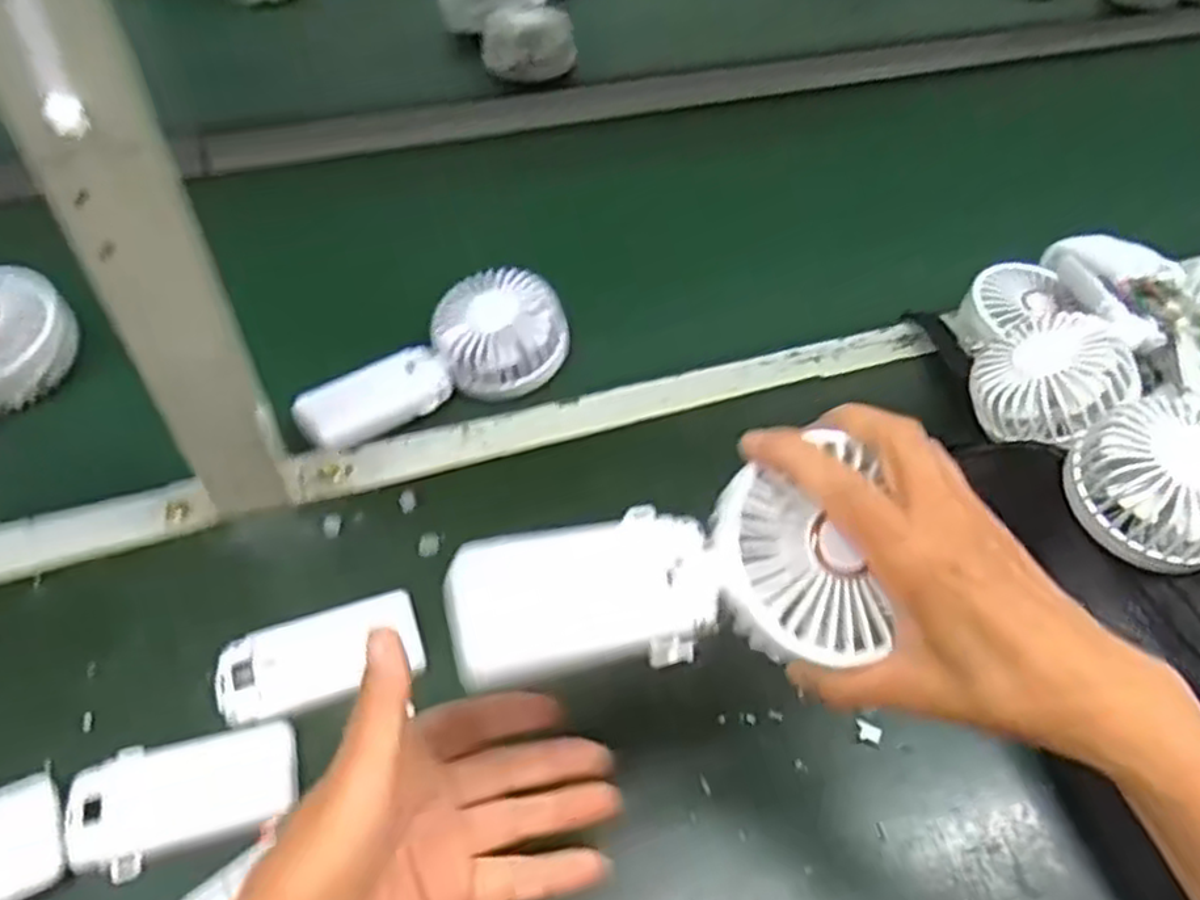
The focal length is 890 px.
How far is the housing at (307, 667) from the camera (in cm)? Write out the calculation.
Opposite edges: (213, 691), (419, 630)
Actual size ≈ 10.6 cm
Apparent size = √((419 - 213)² + (691 - 630)²) = 215 px
Distance = focal length · actual size / apparent size = 890 · 10.6 / 215 = 43.9 cm
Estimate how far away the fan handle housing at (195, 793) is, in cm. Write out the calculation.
Opposite edges: (64, 840), (296, 747)
Actual size ≈ 11.2 cm
Apparent size = √((296 - 64)² + (840 - 747)²) = 250 px
Distance = focal length · actual size / apparent size = 890 · 11.2 / 250 = 39.9 cm
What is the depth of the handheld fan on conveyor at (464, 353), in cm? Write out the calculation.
Opposite edges: (290, 409), (566, 315)
Actual size ≈ 19.1 cm
Apparent size = √((566 - 290)² + (409 - 315)²) = 292 px
Distance = focal length · actual size / apparent size = 890 · 19.1 / 292 = 58.2 cm
